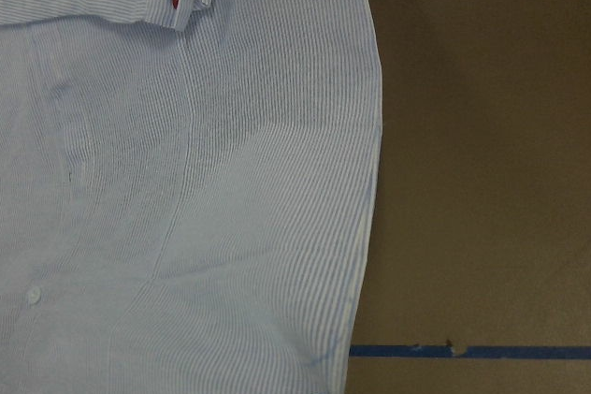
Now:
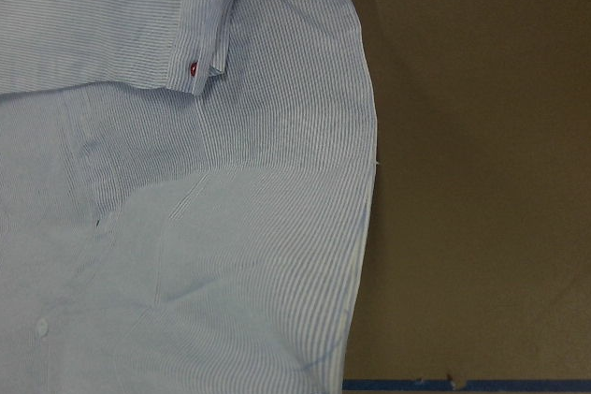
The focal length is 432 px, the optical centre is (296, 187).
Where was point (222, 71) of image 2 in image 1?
[208, 5]
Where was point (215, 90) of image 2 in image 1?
[200, 27]
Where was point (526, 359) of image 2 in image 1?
[531, 325]
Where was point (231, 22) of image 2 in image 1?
out of view
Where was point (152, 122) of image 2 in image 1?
[130, 61]
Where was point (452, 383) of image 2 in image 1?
[451, 349]
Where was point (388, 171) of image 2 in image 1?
[392, 119]
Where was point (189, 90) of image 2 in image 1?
[170, 24]
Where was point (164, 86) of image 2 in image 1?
[142, 19]
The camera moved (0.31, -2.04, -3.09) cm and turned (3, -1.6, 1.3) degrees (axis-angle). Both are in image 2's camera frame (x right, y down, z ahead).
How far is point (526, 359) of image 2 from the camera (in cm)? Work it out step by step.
In image 1: (531, 325)
Lens distortion: small
Without the rotation = (531, 325) rotated by (-3, 1.6, -1.3) degrees = (555, 347)
Parallax in x = 555 - 526 = 29 px
Pixels from centre = 555 - 296 = 259 px
Depth = (focal length * move right - pixels from centre * move ahead) / parallax = (432 * 0.31 - 259 * (-3.09)) / 29 = (133.92 - (-800.31)) / 29 = 934.23 / 29 = 32.2 cm
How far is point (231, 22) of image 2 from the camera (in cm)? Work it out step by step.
In image 1: out of view, so can't triangulate
Depth by eye ≈ 33.4 cm
